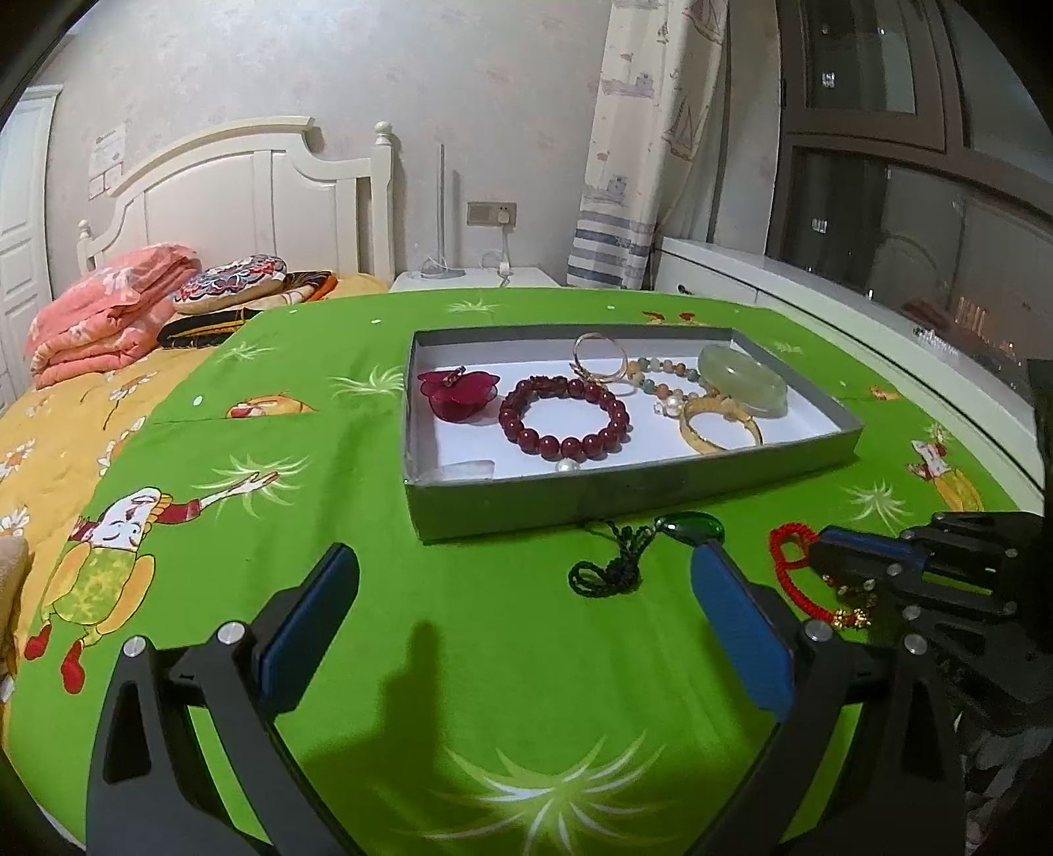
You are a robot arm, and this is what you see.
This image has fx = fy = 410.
In reality, the red fabric flower at <455, 394> is 1.5 in wide.
Relative to the camera, the green cartoon-print cloth at <480, 708> sits at a depth of 4.3 in.
